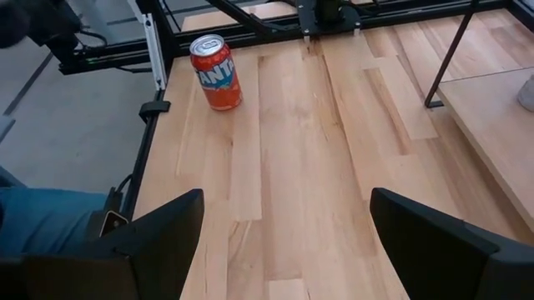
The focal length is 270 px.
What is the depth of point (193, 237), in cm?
9.5
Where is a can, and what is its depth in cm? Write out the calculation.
Location: (212, 61)
Edges: (204, 36), (228, 109)
Size in the image = √((228 − 204)² + (109 − 36)²) = 77 px
True size ≈ 12.6 cm
Depth = focal length × true size / size in the image = 270 × 12.6 / 77 = 44.2 cm
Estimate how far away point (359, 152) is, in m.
0.412
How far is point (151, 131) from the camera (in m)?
0.504
